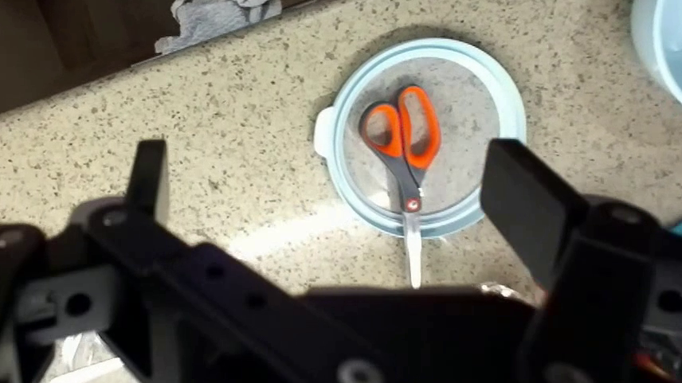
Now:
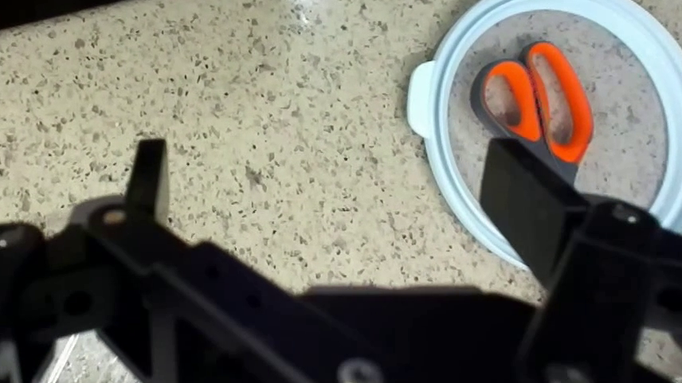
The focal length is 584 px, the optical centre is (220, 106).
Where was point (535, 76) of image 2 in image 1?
[403, 112]
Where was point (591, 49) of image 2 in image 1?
[452, 81]
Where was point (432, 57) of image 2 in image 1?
[334, 100]
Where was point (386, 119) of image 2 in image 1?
[301, 142]
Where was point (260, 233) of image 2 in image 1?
[219, 218]
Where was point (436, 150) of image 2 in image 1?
[332, 163]
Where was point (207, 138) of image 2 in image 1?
[182, 163]
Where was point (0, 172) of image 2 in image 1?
[56, 194]
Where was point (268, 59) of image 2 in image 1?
[221, 109]
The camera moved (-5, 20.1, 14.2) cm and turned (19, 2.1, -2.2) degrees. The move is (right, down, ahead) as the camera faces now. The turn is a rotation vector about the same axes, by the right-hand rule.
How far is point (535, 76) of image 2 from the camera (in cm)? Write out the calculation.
Same point in image 1: (403, 112)
Lens distortion: small
Without the rotation = (403, 112) rotated by (-19, -2.1, 2.2) degrees = (386, 320)
Shift in y = 320 − 76 = 244 px
Pixels from centre = 320 − 106 = 214 px
Depth = (focal length × move down − pixels from centre × move ahead) / shift = (584 × 20.1 − 214 × 14.2) / 244 = (11738.4 − 3038.8) / 244 = 8699.6 / 244 = 35.7 cm
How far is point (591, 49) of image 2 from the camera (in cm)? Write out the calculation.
Same point in image 1: (452, 81)
Lens distortion: small
Without the rotation = (452, 81) rotated by (-19, -2.1, 2.2) degrees = (434, 287)
Shift in y = 287 − 49 = 238 px
Pixels from centre = 287 − 106 = 181 px
Depth = (focal length × move down − pixels from centre × move ahead) / shift = (584 × 20.1 − 181 × 14.2) / 238 = (11738.4 − 2570.2) / 238 = 9168.2 / 238 = 38.5 cm
